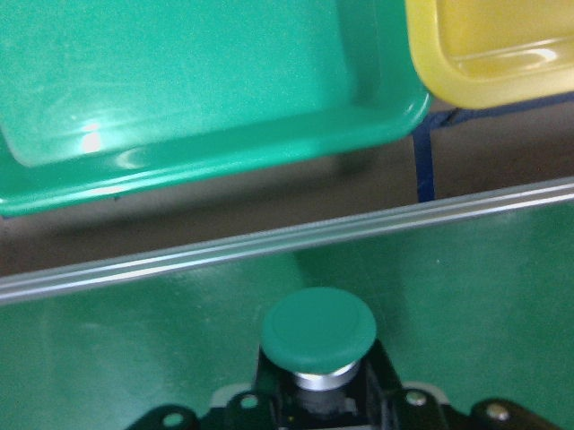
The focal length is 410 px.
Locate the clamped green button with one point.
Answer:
[319,330]

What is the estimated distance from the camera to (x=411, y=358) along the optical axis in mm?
203

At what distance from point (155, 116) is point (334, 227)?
117 millimetres

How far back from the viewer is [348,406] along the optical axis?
0.428ft

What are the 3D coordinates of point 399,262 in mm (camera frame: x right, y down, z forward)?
(49, 23, 188)

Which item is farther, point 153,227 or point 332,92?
point 153,227

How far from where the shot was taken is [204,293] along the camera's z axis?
0.19 m

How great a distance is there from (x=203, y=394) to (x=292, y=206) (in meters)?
0.11

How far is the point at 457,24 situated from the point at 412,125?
0.06m

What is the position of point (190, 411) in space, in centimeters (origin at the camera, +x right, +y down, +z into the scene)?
(-2.7, 5.2, 10.8)

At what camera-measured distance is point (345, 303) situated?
5.92 inches

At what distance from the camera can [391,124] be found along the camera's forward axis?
0.21 meters

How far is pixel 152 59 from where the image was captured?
0.712 ft

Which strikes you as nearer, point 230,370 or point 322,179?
point 230,370

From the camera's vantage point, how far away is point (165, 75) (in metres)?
0.22

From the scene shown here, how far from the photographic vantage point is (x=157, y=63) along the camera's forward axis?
0.22 m

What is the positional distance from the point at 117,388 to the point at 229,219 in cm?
10.6

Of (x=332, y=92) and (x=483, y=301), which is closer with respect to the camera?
(x=483, y=301)
